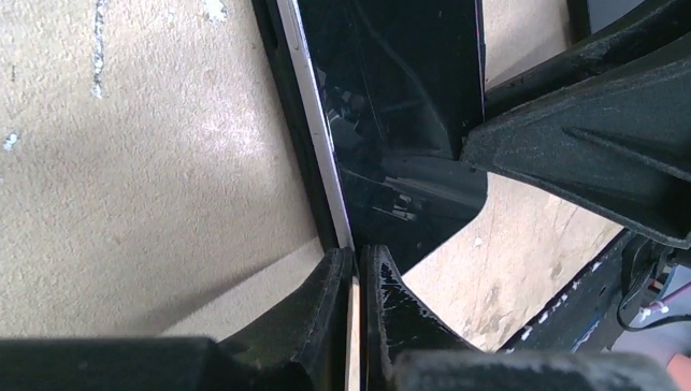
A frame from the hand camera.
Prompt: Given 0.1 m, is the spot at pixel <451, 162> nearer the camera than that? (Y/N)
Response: N

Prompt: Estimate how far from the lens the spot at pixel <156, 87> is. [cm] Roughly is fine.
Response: 11 cm

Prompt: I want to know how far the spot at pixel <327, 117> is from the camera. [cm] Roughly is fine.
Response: 13 cm

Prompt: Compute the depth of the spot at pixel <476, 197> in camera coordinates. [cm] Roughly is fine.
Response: 18 cm

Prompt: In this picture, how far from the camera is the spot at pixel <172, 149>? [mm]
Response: 122 mm

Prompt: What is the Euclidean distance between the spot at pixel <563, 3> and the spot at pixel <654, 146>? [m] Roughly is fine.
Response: 0.10 m

